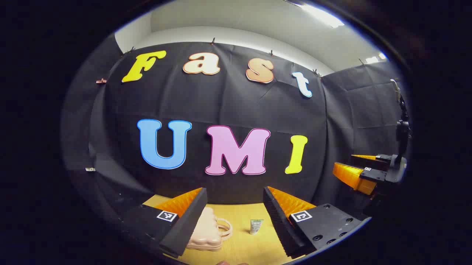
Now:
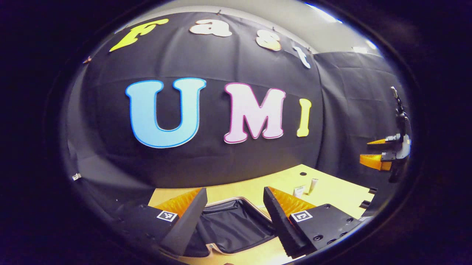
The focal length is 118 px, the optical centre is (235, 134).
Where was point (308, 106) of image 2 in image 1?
[303, 142]
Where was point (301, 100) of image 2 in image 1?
[293, 137]
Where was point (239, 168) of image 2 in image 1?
[218, 193]
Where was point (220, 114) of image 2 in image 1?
[203, 151]
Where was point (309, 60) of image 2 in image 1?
[314, 86]
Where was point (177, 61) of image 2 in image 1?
[172, 103]
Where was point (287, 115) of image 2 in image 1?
[272, 153]
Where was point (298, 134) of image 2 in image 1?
[287, 171]
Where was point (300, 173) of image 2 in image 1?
hidden
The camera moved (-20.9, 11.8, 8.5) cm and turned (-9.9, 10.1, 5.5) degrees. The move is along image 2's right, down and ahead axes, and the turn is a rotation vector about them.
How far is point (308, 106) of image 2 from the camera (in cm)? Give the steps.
Same point in image 1: (303, 142)
Lens distortion: too large to triangulate
Depth by eye ≈ 72.5 cm
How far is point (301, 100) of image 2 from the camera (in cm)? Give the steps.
Same point in image 1: (293, 137)
Lens distortion: too large to triangulate
Depth by eye ≈ 68.9 cm
